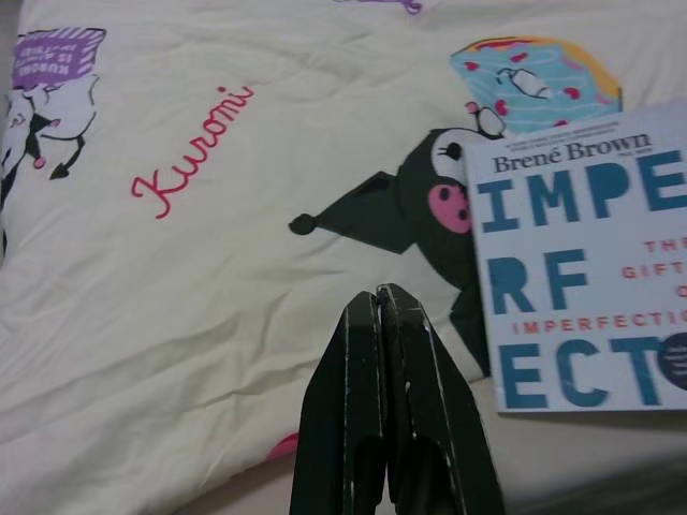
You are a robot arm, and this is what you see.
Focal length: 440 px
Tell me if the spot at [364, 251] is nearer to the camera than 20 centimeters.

no

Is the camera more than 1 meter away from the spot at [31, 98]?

no

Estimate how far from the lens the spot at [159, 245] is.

~30.8 centimeters

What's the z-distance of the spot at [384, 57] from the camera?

~39.0 centimeters

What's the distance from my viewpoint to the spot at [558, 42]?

~38.6 centimeters

